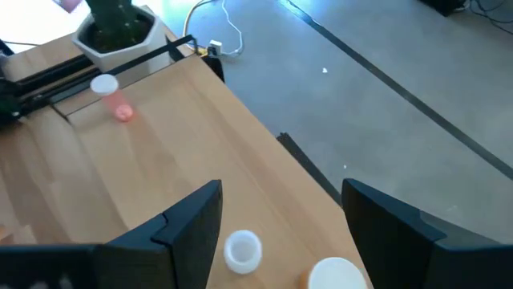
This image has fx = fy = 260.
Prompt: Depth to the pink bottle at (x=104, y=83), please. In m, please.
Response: Depth: 0.29 metres.

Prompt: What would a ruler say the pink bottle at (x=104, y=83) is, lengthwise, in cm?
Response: 6 centimetres, roughly.

